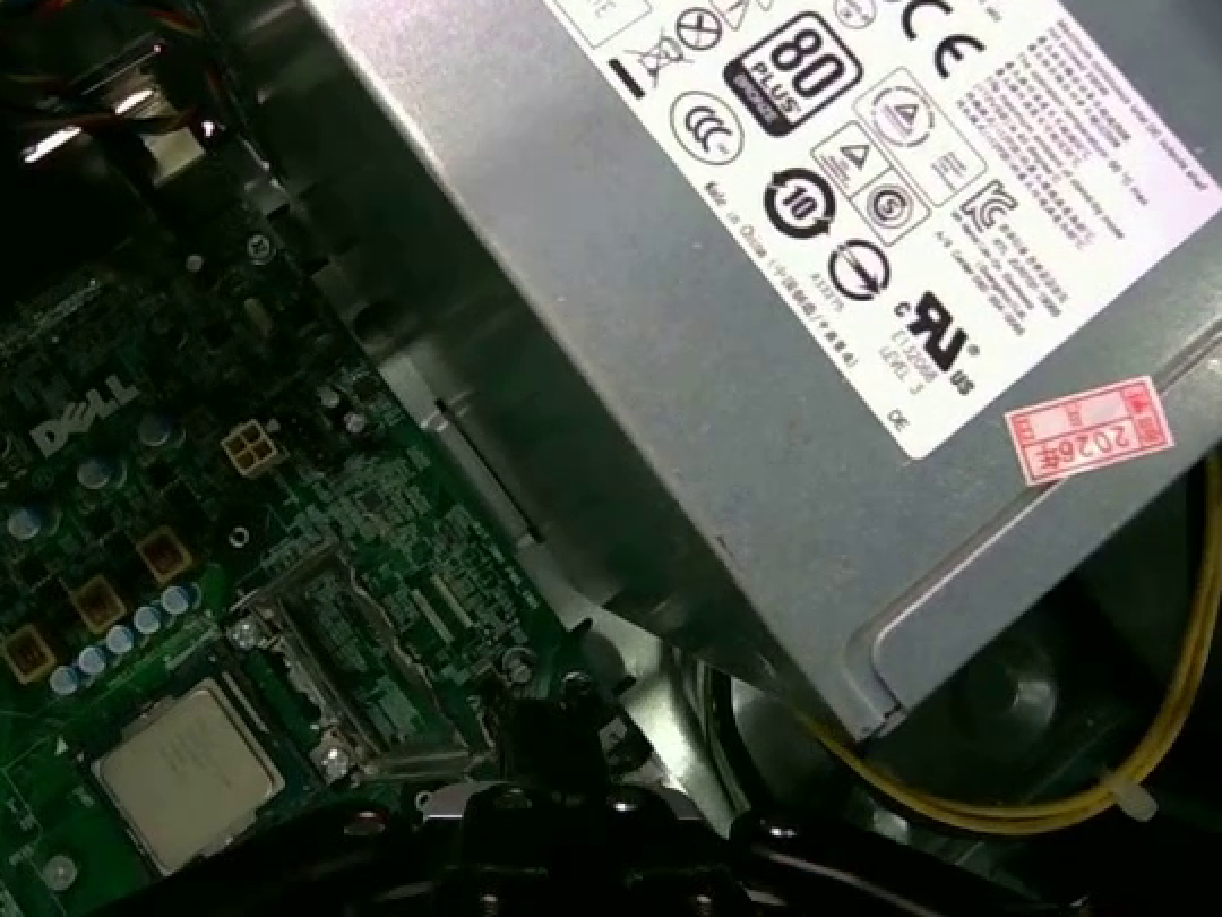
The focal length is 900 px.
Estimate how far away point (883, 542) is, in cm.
7.9
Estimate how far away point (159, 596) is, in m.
0.21
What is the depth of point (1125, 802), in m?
0.15
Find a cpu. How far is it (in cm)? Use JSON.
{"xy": [186, 773], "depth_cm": 19.9}
